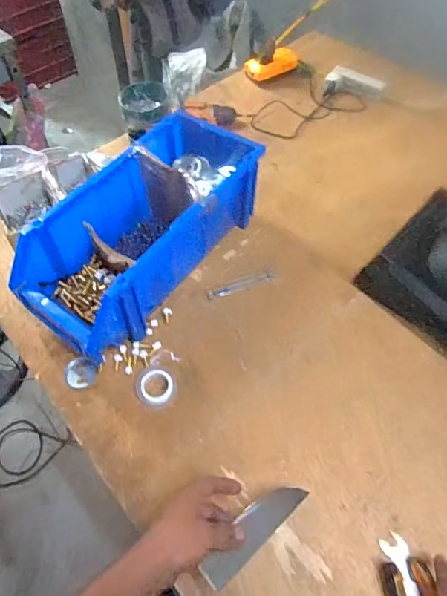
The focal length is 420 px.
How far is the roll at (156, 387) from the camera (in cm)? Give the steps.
Opposite edges: (135, 387), (176, 387)
Actual size ≈ 6.4 cm
Size in the image = 176 − 135 = 41 px
Distance = focal length × actual size / size in the image = 420 × 6.4 / 41 = 65.6 cm
